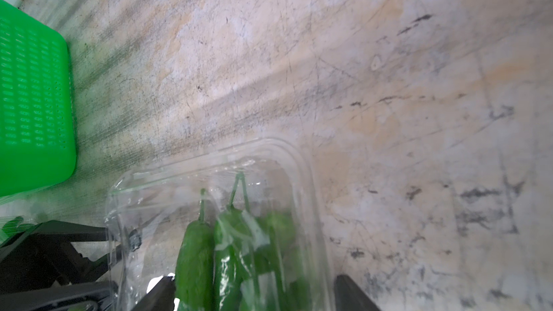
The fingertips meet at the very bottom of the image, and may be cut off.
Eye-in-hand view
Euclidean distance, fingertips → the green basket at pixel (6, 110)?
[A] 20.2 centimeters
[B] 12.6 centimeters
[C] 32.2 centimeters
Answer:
[C] 32.2 centimeters
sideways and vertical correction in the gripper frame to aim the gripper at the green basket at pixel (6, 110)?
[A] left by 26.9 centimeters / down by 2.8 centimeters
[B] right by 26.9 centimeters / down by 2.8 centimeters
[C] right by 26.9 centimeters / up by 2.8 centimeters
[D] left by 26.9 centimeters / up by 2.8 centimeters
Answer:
[D] left by 26.9 centimeters / up by 2.8 centimeters
